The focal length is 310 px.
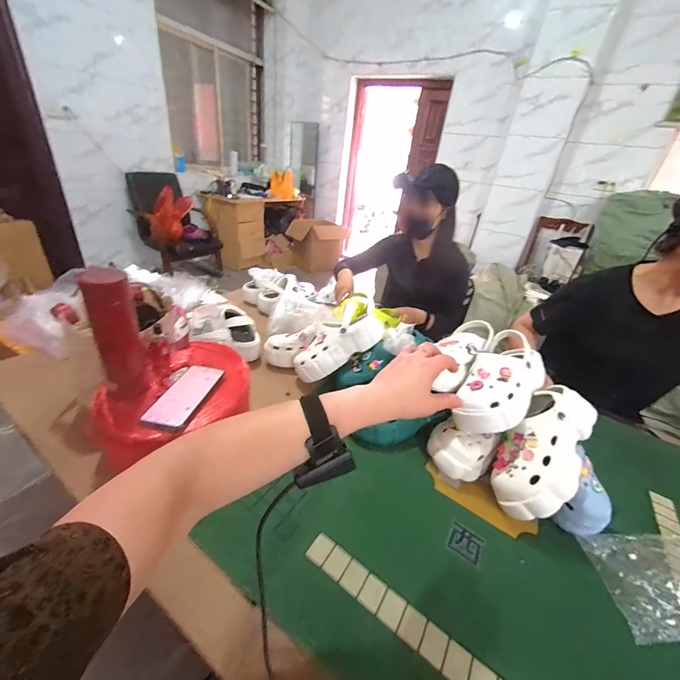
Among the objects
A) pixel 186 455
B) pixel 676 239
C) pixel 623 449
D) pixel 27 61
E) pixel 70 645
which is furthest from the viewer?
pixel 27 61

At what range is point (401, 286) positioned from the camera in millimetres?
1378

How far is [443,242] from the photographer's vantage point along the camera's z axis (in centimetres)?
127.2

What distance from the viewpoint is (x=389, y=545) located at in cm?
53.0

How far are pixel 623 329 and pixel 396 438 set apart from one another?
85.6 centimetres

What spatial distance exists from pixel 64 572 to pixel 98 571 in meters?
0.017

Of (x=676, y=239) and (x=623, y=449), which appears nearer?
(x=676, y=239)

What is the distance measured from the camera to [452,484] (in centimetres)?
62.7

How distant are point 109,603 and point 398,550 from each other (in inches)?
17.58

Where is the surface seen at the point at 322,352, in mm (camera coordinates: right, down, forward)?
(-44, 31, 795)

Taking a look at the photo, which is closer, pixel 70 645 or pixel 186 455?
pixel 70 645

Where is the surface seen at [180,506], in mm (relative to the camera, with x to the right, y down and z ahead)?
(-135, 141, 265)

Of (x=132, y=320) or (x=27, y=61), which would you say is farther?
(x=27, y=61)

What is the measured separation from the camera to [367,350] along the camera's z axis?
0.796 m

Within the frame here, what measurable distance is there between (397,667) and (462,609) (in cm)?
12.9

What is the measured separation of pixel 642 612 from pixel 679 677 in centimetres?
6.7

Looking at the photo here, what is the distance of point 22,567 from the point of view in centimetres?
18.5

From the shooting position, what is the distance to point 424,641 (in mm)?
414

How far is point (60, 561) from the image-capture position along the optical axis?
0.631 ft

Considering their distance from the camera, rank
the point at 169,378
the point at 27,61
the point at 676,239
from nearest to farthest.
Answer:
the point at 169,378
the point at 676,239
the point at 27,61

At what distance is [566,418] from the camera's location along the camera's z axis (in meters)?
0.594

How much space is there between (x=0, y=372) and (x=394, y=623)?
3.166 feet

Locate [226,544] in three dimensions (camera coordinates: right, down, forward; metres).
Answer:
(-0.183, 0.331, 0.508)
